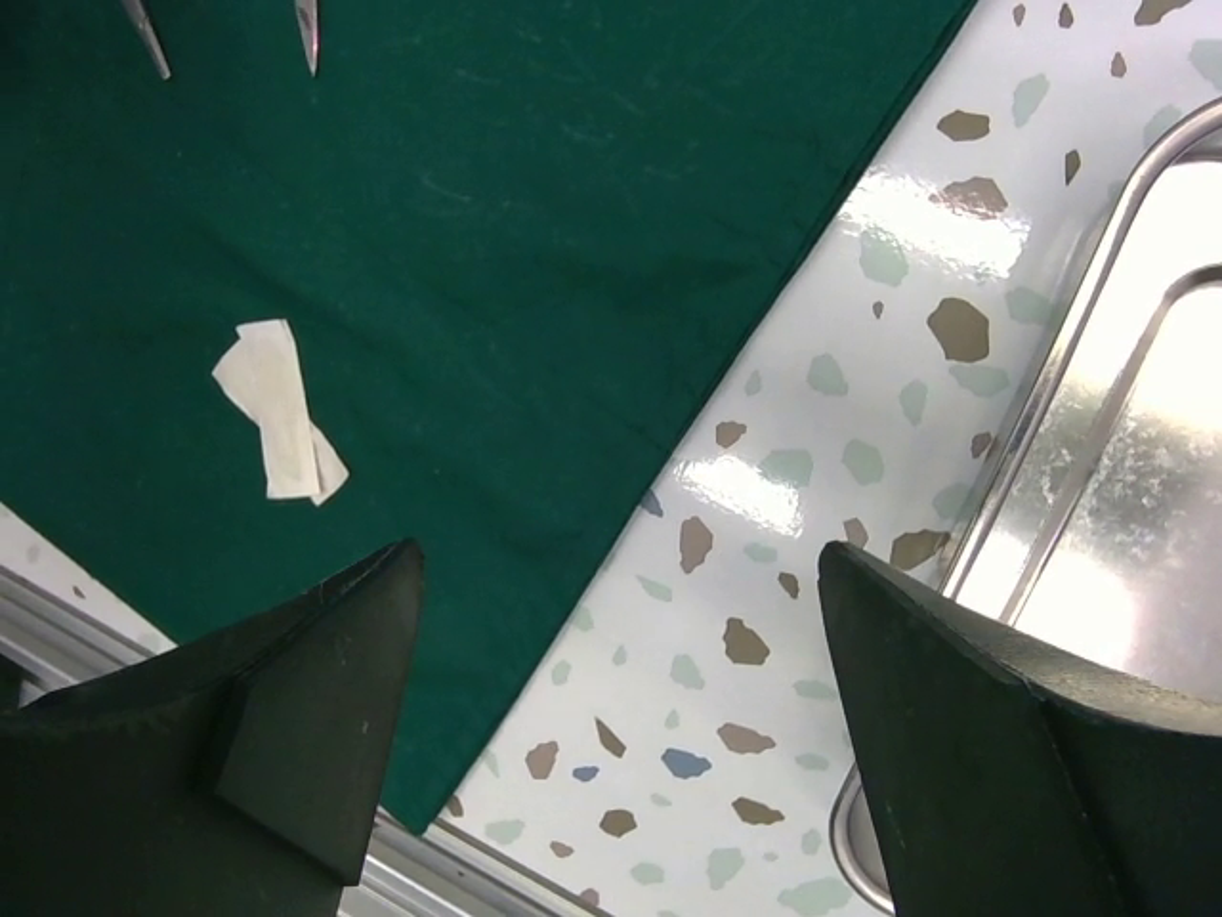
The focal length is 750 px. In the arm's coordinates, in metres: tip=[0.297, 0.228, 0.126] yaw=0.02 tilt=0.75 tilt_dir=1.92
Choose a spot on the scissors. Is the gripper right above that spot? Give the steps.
Scissors: pixel (308, 42)
Where the gripper would land: (717, 466)
Error right in the picture ≈ -0.145 m
Error up in the picture ≈ 0.146 m
Picture right, in the arm's axes = (cos(yaw), sin(yaw)) = (cos(0.02), sin(0.02)) = (1.000, 0.020)
Picture up, in the arm's axes = (-sin(yaw), cos(yaw)) = (-0.020, 1.000)
Move = error right × picture right + error up × picture up = -0.145 × (1.000, 0.020) + 0.146 × (-0.020, 1.000) = (-0.148, 0.143) m
New position = tip + move = (0.297, 0.228) + (-0.148, 0.143) = (0.149, 0.371) m
Length of the move = √((-0.148)² + 0.143²) = 0.206 m
Lined up (within 0.02 m)? 0.206 ≥ 0.02, so no
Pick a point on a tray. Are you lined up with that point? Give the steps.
Tray: pixel (1089, 543)
Where the gripper would land: (717, 466)
Error right in the picture ≈ 0.117 m
Error up in the picture ≈ -0.018 m
Picture right, in the arm's axes = (cos(yaw), sin(yaw)) = (cos(0.02), sin(0.02)) = (1.000, 0.020)
Picture up, in the arm's axes = (-sin(yaw), cos(yaw)) = (-0.020, 1.000)
Move = error right × picture right + error up × picture up = 0.117 × (1.000, 0.020) + (-0.018) × (-0.020, 1.000) = (0.117, -0.016) m
New position = tip + move = (0.297, 0.228) + (0.117, -0.016) = (0.414, 0.212) m
Length of the move = √(0.117² + (-0.016)²) = 0.118 m
Lined up (within 0.02 m)? 0.118 ≥ 0.02, so no
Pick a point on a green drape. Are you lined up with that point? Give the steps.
Green drape: pixel (524, 218)
Where the gripper would land: (717, 466)
Error right in the picture ≈ -0.066 m
Error up in the picture ≈ 0.083 m
Picture right, in the arm's axes = (cos(yaw), sin(yaw)) = (cos(0.02), sin(0.02)) = (1.000, 0.020)
Picture up, in the arm's axes = (-sin(yaw), cos(yaw)) = (-0.020, 1.000)
Move = error right × picture right + error up × picture up = -0.066 × (1.000, 0.020) + 0.083 × (-0.020, 1.000) = (-0.068, 0.082) m
New position = tip + move = (0.297, 0.228) + (-0.068, 0.082) = (0.229, 0.310) m
Length of the move = √((-0.068)² + 0.082²) = 0.107 m
Lined up (within 0.02 m)? 0.107 ≥ 0.02, so no
